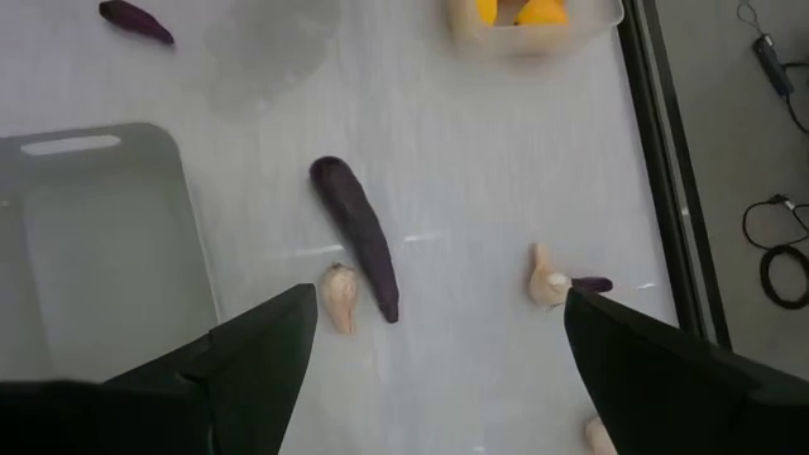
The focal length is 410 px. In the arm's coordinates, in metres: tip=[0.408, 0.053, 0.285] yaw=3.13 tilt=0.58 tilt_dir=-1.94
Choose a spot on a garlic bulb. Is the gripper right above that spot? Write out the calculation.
Garlic bulb: pixel (341, 276)
Where the gripper would land: (350, 304)
Gap right in the picture ≈ -0.008 m
Gap up in the picture ≈ 0.024 m
Picture right, in the arm's axes = (cos(yaw), sin(yaw)) = (cos(3.13), sin(3.13)) = (-1.000, 0.012)
Picture up, in the arm's axes = (-sin(yaw), cos(yaw)) = (-0.012, -1.000)
Move = gap right * picture right + gap up * picture up = -0.008 * (-1.000, 0.012) + 0.024 * (-0.012, -1.000) = (0.008, -0.024) m
Goal = tip + move = (0.408, 0.053) + (0.008, -0.024) = (0.416, 0.029) m
Length of the move = sqrt(0.008^2 + (-0.024)^2) = 0.025 m
Lined up (within 0.02 m)? 0.025 >= 0.02, so no
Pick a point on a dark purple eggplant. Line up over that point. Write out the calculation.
Dark purple eggplant: pixel (338, 187)
Where the gripper would land: (350, 304)
Gap right in the picture ≈ -0.014 m
Gap up in the picture ≈ 0.102 m
Picture right, in the arm's axes = (cos(yaw), sin(yaw)) = (cos(3.13), sin(3.13)) = (-1.000, 0.012)
Picture up, in the arm's axes = (-sin(yaw), cos(yaw)) = (-0.012, -1.000)
Move = gap right * picture right + gap up * picture up = -0.014 * (-1.000, 0.012) + 0.102 * (-0.012, -1.000) = (0.013, -0.102) m
Goal = tip + move = (0.408, 0.053) + (0.013, -0.102) = (0.421, -0.049) m
Length of the move = sqrt(0.013^2 + (-0.102)^2) = 0.103 m
Lined up to begin with (within 0.02 m)? 0.103 >= 0.02, so no
